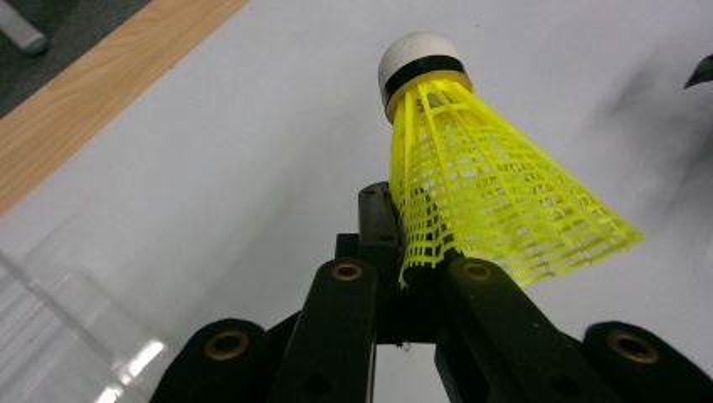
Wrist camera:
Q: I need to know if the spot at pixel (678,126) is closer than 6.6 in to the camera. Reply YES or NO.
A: NO
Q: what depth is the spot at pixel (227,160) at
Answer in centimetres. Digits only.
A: 29.5
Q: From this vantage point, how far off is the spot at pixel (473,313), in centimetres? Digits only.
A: 6.2
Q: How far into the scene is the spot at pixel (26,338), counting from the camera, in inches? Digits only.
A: 9.8
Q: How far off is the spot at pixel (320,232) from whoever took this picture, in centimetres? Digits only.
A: 27.8
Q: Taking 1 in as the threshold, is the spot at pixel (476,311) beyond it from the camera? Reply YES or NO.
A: YES
